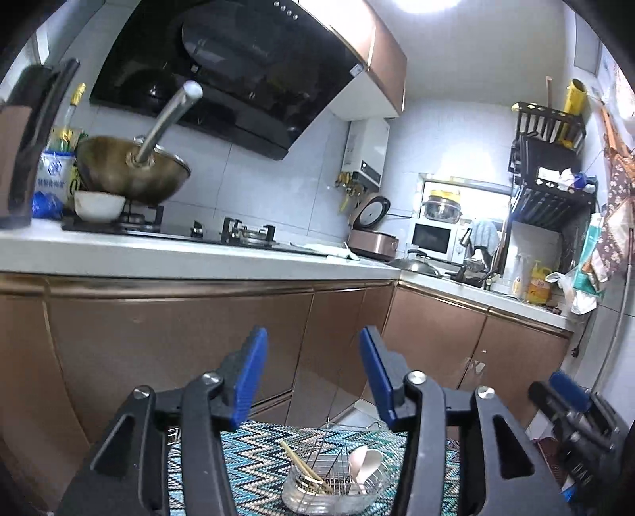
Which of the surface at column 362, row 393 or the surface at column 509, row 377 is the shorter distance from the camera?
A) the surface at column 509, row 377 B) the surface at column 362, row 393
A)

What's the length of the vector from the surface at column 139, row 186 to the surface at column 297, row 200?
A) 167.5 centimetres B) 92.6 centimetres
B)

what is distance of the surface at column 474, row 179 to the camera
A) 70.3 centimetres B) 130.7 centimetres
B)

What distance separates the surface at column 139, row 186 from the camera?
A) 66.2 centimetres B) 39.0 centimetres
B)

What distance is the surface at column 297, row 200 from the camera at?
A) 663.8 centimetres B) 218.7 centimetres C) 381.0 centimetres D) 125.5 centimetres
D)

